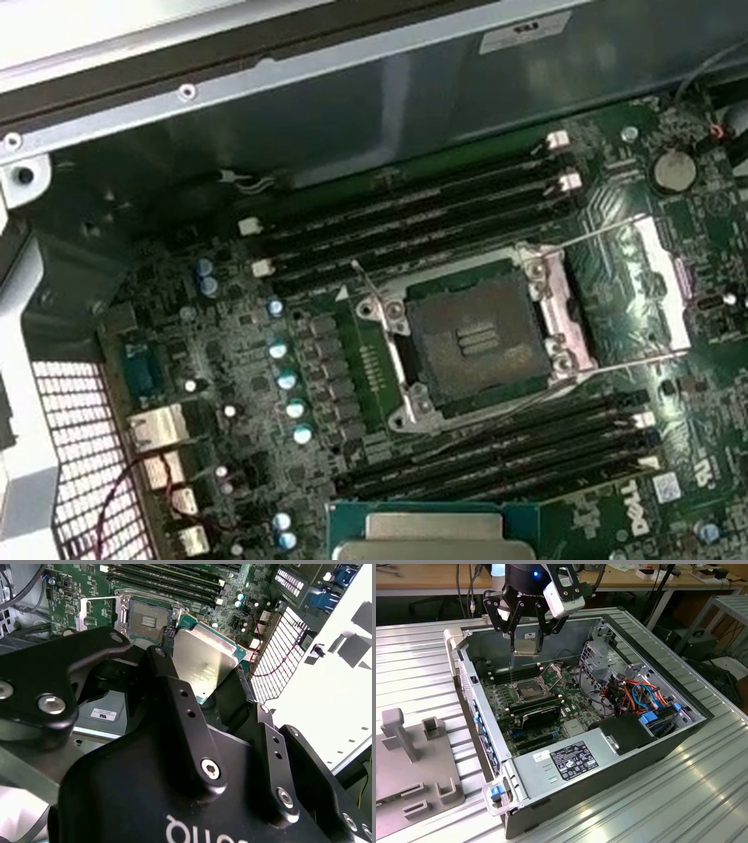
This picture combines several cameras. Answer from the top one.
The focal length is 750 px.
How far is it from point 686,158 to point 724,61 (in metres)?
0.046

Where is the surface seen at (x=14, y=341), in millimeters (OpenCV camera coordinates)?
(-106, 18, 219)

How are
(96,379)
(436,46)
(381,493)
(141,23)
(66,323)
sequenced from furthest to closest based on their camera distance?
(141,23)
(381,493)
(96,379)
(66,323)
(436,46)

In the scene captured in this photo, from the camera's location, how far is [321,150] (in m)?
0.324

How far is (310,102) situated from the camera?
0.260m

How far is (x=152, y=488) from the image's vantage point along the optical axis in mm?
318

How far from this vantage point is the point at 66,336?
0.934 ft

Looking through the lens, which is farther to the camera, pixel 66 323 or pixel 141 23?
pixel 141 23

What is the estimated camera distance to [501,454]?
0.343 meters

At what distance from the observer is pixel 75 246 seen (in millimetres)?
257

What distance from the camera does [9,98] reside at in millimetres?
210

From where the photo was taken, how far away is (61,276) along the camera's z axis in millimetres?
249

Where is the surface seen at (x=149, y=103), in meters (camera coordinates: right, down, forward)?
(-0.062, -0.048, 0.212)

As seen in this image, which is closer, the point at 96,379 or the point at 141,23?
the point at 96,379

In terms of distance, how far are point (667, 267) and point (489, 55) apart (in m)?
0.113

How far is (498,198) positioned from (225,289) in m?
0.136

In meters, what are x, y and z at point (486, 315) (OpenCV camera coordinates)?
(0.053, 0.017, 0.351)

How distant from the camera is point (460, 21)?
214 mm

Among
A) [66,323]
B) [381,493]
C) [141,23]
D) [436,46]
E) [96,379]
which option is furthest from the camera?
[141,23]

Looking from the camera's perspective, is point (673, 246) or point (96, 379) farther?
point (673, 246)

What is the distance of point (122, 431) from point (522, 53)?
0.726ft

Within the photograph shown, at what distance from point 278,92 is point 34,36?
0.216 meters

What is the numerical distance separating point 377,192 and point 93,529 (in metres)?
0.195
